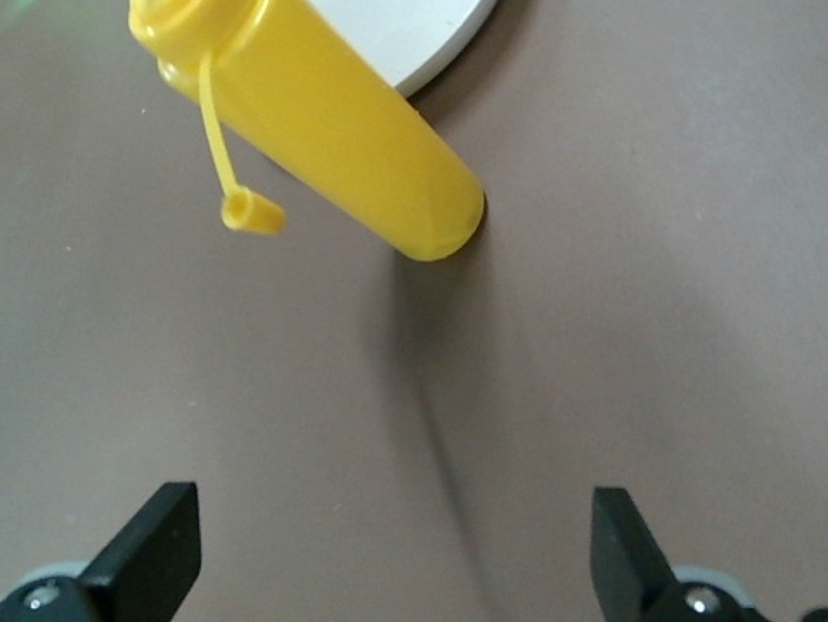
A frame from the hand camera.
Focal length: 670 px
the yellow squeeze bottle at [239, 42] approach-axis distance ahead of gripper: 1.1in
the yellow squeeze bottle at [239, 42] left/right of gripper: left
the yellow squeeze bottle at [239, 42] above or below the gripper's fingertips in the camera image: above
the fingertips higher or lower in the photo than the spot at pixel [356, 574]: higher
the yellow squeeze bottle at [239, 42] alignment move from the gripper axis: left by 1.7in; up by 4.5in
